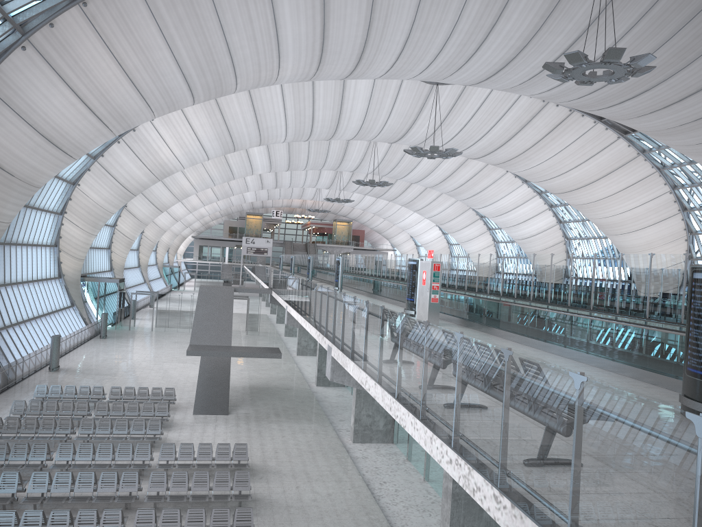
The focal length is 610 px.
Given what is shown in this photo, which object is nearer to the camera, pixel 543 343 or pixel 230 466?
pixel 543 343

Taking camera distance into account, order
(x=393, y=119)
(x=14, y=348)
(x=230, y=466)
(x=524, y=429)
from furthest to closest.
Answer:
(x=393, y=119)
(x=14, y=348)
(x=230, y=466)
(x=524, y=429)

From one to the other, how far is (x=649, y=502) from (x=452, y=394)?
8.81 ft

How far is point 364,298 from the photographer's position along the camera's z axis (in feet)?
93.3

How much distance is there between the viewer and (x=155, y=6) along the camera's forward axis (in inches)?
891

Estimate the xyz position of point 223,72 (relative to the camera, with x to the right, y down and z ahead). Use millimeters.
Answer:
(-5739, -8570, 27288)

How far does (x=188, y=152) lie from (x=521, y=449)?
4301 cm

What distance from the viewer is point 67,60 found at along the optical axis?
2304cm

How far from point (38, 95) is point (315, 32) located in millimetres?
11430

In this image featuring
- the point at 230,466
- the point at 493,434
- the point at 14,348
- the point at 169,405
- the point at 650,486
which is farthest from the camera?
the point at 14,348

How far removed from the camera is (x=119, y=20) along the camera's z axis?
74.1 feet

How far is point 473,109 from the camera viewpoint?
44481 mm

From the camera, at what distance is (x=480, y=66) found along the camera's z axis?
101ft

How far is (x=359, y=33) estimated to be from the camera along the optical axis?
26.9 meters

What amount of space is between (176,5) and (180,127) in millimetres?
19153

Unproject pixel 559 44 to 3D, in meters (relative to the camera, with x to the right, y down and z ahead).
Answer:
(9.76, -10.25, 28.53)

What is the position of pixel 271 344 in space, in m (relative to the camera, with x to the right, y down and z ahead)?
(-6.04, 6.15, 46.01)

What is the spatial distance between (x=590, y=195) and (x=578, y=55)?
32521mm

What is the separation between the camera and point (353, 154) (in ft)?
208

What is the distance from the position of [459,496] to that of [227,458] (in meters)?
8.19

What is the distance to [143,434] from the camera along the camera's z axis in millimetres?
20355

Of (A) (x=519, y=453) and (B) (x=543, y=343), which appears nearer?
(A) (x=519, y=453)

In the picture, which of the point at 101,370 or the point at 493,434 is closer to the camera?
the point at 493,434
